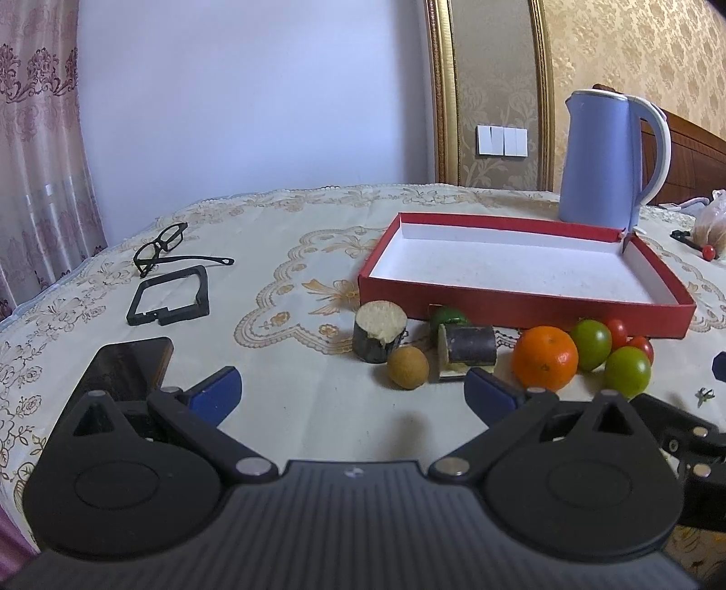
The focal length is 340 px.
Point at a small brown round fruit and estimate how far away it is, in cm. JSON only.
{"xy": [407, 366], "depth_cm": 19.6}
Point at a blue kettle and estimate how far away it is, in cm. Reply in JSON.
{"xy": [608, 159], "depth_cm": 37.7}
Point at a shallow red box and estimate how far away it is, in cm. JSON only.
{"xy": [522, 303], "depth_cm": 23.2}
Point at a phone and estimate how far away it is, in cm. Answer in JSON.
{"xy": [127, 368], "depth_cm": 21.7}
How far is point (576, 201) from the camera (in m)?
0.45
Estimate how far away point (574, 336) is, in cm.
19.6
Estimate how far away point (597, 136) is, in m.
0.38
